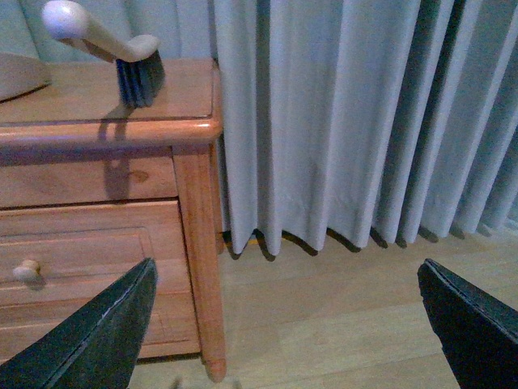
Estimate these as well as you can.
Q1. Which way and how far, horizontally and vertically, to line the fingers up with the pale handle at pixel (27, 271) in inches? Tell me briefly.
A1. Shift 11.2 inches to the left and 7.7 inches down.

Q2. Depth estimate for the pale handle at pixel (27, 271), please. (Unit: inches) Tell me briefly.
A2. Roughly 14.9 inches.

